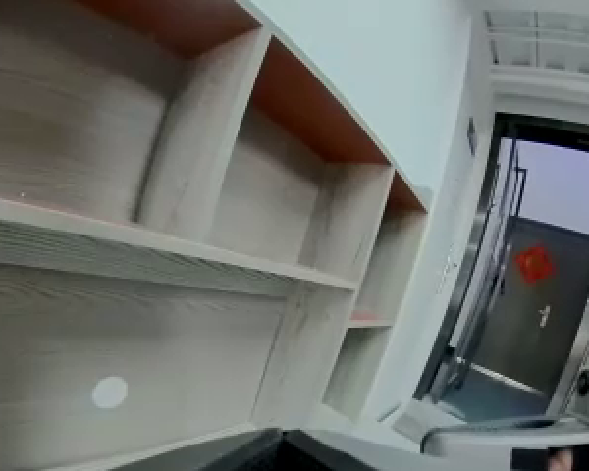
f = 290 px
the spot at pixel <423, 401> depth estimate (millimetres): 2027
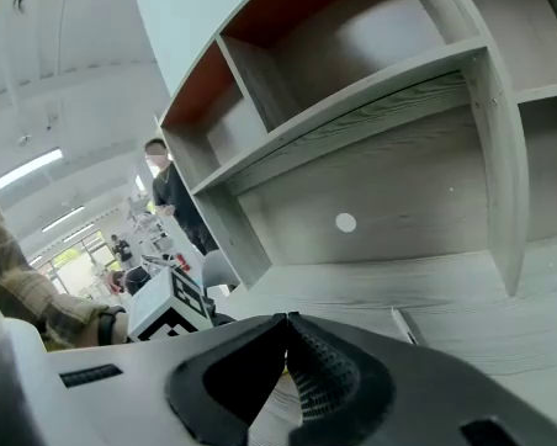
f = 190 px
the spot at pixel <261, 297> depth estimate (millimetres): 491
